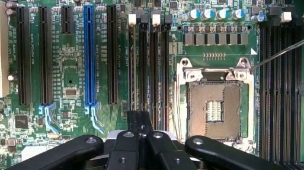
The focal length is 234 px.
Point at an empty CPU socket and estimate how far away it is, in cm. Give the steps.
Position in the image: (214, 109)
Edge pixels: (189, 109), (240, 111)
Apparent size = √((240 - 189)² + (111 - 109)²) = 51 px
Actual size ≈ 4.8 cm
Distance from the camera = focal length × actual size / apparent size = 234 × 4.8 / 51 = 22.0 cm
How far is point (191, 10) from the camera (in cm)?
21.1
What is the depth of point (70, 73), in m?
0.22
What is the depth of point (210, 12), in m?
0.21
